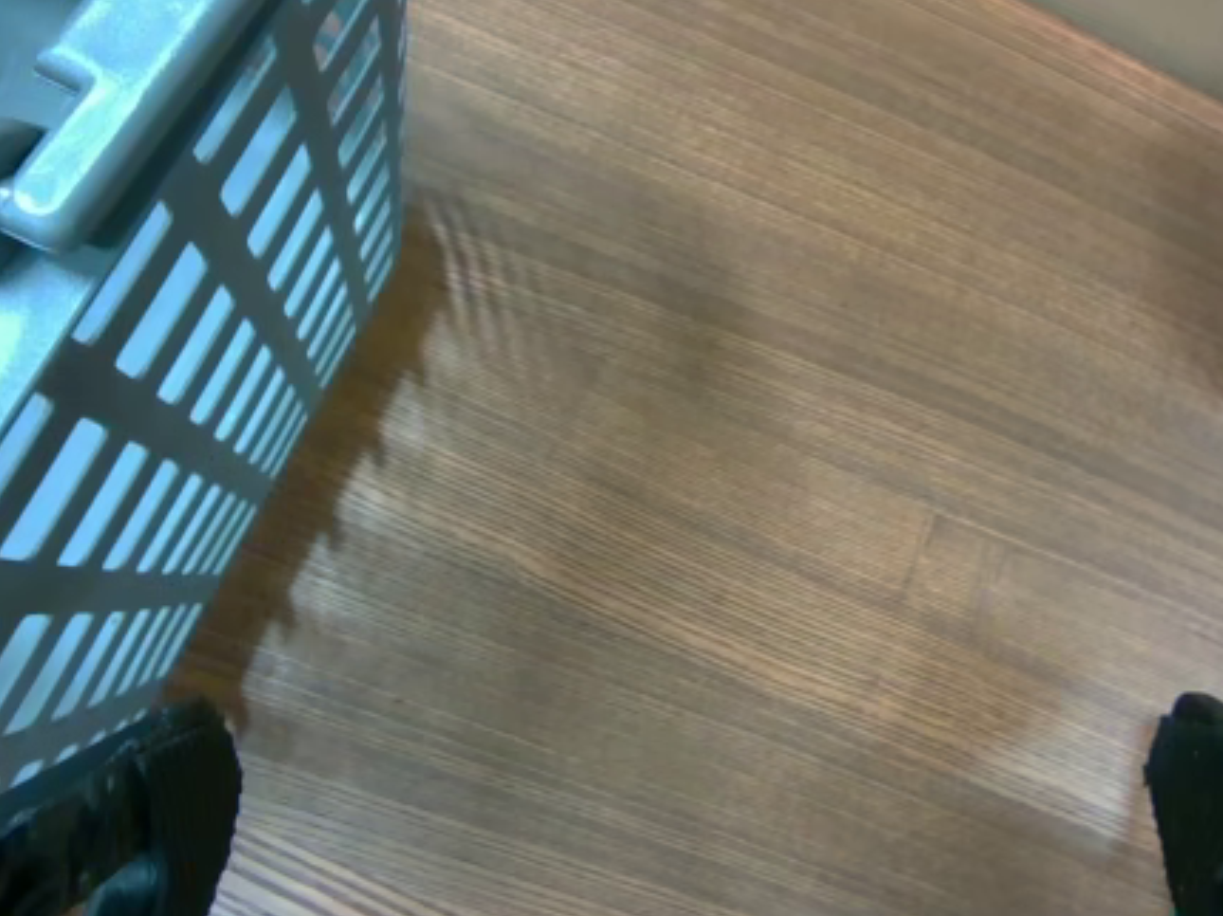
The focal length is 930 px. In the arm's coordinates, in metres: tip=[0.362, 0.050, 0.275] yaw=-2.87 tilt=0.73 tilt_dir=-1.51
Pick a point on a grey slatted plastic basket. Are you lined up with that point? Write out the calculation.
Grey slatted plastic basket: at (86, 516)
Going straight down, the gripper lands at: (563, 680)
Error right in the picture ≈ -0.096 m
Error up in the picture ≈ 0.032 m
Picture right, in the arm's axes = (cos(yaw), sin(yaw)) = (cos(-2.87), sin(-2.87)) = (-0.963, -0.268)
Picture up, in the arm's axes = (-sin(yaw), cos(yaw)) = (0.268, -0.963)
Move = error right · picture right + error up · picture up = -0.096 · (-0.963, -0.268) + 0.032 · (0.268, -0.963) = (0.101, -0.005) m
Goal = tip + move = (0.362, 0.050) + (0.101, -0.005) = (0.463, 0.045) m
Distance to move = √(0.101² + (-0.005)²) = 0.101 m
Lined up (within 0.02 m)? 0.101 ≥ 0.02, so no
